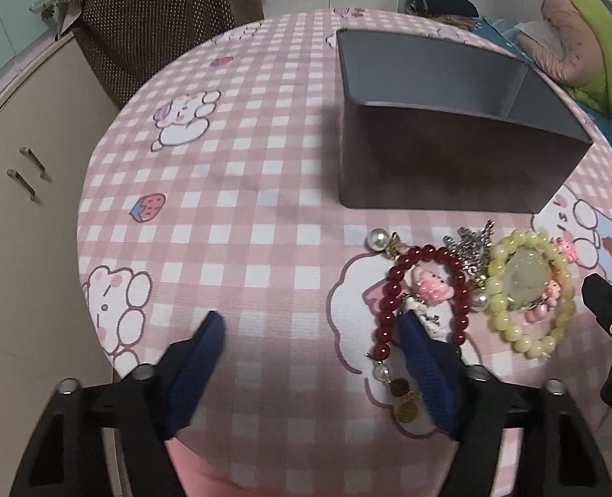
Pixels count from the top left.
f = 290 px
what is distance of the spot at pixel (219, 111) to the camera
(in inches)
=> Estimated at 8.4 in.
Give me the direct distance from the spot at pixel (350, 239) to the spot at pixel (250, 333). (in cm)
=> Estimated: 6.9 cm.
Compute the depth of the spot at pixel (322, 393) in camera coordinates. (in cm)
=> 11.5 cm from the camera.
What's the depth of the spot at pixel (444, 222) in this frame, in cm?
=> Roughly 15.2 cm from the viewpoint.
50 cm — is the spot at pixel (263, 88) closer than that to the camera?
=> yes
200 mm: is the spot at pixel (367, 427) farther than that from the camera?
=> no
